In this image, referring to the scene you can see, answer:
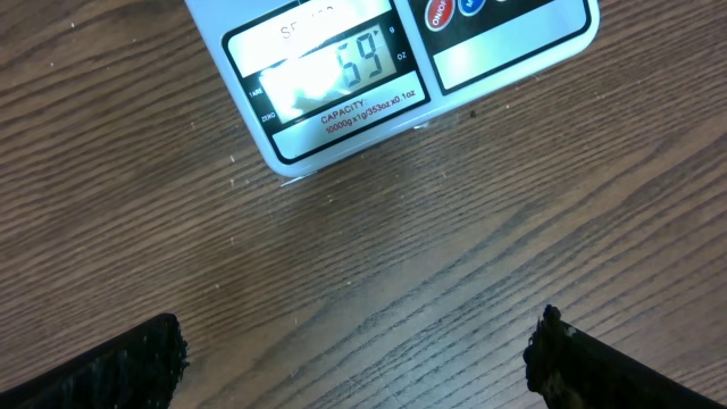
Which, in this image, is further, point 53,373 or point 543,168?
point 543,168

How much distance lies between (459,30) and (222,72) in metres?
0.097

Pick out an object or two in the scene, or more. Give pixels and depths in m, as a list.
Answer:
- scale [329,114]: 0.152 m

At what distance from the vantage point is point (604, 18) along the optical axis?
166 millimetres

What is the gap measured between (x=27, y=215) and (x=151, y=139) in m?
0.069

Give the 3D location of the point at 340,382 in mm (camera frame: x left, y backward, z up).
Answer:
(13, -188, -90)

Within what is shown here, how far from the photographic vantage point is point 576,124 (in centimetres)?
17.3

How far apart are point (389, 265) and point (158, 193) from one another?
114 millimetres

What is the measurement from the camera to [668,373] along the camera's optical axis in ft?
0.633

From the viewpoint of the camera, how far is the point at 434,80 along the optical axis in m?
0.153

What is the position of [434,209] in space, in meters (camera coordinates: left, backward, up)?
(-0.033, -0.176, -0.002)

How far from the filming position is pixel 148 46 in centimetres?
16.1

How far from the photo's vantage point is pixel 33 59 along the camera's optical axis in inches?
6.32

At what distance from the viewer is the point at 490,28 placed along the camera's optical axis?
149mm

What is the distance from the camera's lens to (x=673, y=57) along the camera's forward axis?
0.170 metres

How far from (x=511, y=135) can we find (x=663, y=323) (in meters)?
0.128

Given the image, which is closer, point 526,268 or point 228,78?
point 228,78
